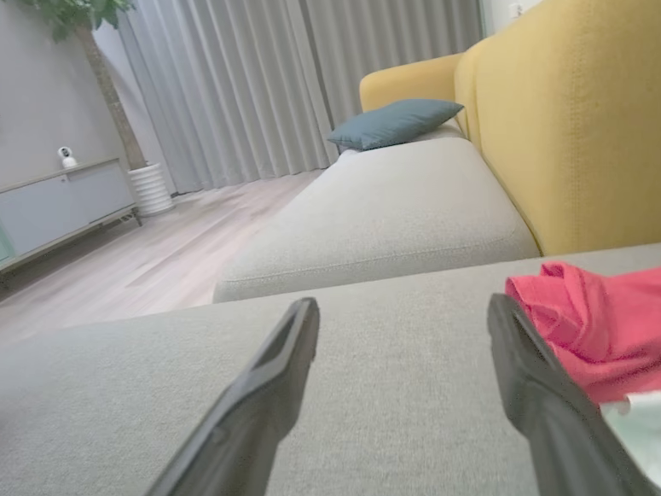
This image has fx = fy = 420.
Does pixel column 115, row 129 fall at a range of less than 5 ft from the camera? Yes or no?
No

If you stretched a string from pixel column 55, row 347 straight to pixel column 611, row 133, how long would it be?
About 2.4 ft

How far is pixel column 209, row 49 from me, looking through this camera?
About 12.7 ft

